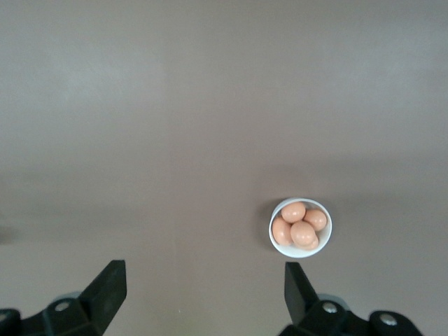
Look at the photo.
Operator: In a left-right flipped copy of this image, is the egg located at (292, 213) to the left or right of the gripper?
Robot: Left.
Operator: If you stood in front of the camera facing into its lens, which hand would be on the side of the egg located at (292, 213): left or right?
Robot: Left.
